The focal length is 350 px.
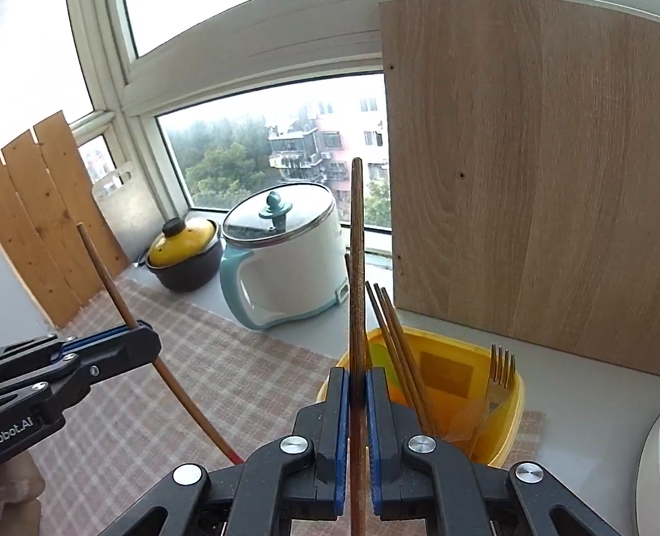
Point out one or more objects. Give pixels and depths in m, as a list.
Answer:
- gold fork (500,372): 0.231 m
- yellow container (513,398): 0.212 m

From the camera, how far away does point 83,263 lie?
0.682m

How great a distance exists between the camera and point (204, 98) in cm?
59.5

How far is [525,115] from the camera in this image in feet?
0.914

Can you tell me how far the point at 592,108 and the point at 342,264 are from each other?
393mm

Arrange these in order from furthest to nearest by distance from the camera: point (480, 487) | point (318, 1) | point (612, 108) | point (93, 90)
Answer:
1. point (93, 90)
2. point (318, 1)
3. point (612, 108)
4. point (480, 487)

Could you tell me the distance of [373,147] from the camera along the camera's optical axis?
527 mm

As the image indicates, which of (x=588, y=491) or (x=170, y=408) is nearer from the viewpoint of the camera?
(x=588, y=491)

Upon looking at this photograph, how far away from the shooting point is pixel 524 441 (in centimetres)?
28.8

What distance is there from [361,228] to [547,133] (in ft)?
0.883

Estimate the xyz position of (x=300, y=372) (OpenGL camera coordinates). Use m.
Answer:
(-0.040, -0.136, -0.437)

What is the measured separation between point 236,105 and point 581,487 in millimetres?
795

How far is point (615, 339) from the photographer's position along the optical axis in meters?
0.313

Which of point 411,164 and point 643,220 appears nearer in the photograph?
point 643,220

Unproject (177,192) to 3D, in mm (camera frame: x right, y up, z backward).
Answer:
(-413, 205, -859)

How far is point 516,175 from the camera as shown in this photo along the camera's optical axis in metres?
0.314

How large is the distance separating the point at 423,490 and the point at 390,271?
1.671ft

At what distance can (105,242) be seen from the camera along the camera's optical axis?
2.383 feet
